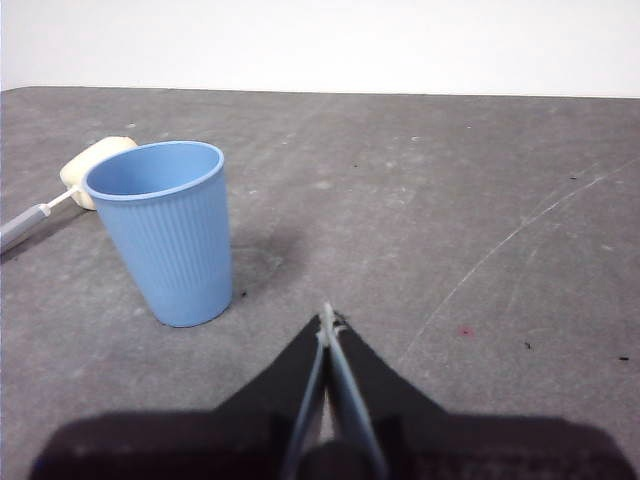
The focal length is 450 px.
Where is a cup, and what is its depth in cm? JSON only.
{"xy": [170, 235], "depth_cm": 26.3}
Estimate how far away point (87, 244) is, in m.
0.404
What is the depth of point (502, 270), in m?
0.337
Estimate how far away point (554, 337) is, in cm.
28.0
